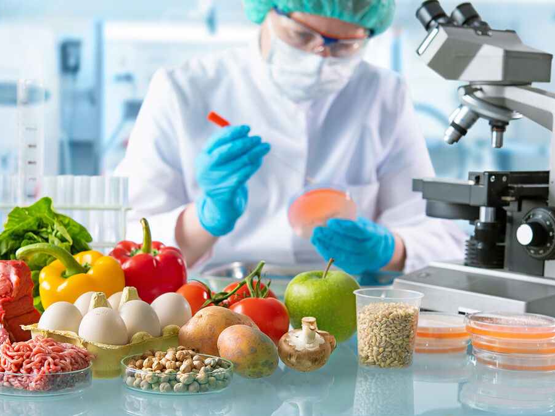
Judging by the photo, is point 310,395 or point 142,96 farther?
point 142,96

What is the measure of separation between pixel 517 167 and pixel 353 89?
5.30 feet

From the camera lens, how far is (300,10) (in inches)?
70.7

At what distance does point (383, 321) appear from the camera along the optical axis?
0.81 m

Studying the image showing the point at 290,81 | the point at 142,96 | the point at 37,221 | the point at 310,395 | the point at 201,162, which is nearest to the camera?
the point at 310,395

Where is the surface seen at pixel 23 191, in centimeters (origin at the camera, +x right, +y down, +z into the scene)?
(-47, -3, 114)

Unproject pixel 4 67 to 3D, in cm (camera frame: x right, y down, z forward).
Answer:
(-132, -68, 301)

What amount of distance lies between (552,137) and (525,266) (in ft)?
0.71

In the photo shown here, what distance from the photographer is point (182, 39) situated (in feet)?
10.6

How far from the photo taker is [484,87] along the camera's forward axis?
1103 mm

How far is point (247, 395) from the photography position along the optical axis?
0.71 meters

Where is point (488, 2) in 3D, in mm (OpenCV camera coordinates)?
(1097, -1075, 3358)

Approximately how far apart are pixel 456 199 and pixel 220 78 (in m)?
1.27

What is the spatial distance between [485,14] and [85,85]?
2110mm

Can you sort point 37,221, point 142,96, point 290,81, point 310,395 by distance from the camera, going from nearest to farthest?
point 310,395
point 37,221
point 290,81
point 142,96

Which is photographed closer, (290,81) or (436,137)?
(290,81)

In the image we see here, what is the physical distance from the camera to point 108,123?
315cm

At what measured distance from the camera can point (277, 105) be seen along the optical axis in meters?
2.15

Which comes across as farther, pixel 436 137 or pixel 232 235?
pixel 436 137

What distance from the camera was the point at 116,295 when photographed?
853 mm

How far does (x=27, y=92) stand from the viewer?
46.5 inches

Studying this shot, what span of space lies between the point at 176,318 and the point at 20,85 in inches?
25.6

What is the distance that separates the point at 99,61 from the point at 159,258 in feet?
7.75
